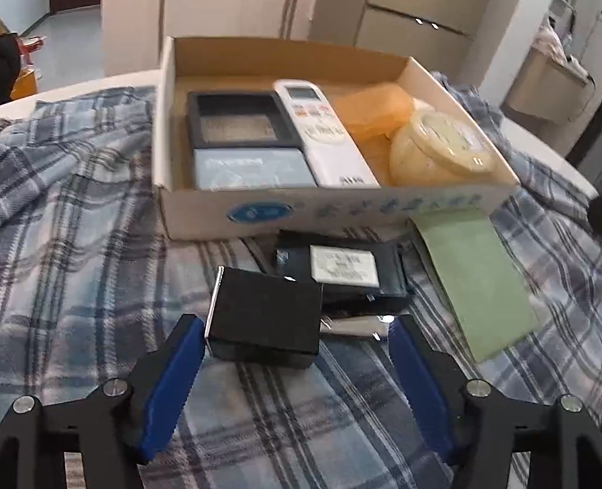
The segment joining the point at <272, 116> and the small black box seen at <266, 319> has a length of 0.161 meters.
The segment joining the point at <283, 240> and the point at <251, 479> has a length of 0.109 meters.
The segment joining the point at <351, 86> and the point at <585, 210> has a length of 0.285 meters.
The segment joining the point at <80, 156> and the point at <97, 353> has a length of 0.134 meters.
